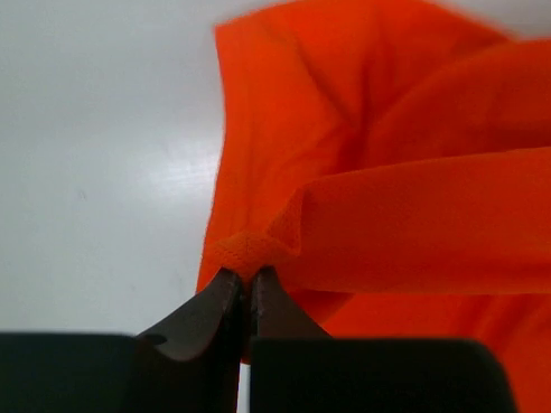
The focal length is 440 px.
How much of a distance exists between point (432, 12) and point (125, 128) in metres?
0.226

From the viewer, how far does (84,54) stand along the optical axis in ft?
1.048

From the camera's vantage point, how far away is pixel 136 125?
1.064 feet

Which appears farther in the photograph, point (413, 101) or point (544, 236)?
point (413, 101)

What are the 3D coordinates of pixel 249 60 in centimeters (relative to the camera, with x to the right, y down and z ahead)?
(-1.8, -9.9, 29.8)

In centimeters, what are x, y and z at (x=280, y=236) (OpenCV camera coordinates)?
(0.2, 1.0, 15.4)

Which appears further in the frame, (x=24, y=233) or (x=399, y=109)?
(x=24, y=233)

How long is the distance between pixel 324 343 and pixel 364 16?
0.943 feet

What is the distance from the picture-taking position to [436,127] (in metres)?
0.279

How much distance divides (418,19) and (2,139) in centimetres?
31.9

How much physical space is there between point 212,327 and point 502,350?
287 mm

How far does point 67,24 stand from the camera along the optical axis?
0.317 metres

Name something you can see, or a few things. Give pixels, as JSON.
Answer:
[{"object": "fabric", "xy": [414, 224]}]

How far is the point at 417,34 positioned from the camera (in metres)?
0.283

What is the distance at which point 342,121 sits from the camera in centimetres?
28.9

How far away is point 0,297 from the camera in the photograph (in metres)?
0.368

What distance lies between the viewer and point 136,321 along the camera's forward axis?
35.4 cm

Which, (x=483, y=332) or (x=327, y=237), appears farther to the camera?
(x=483, y=332)
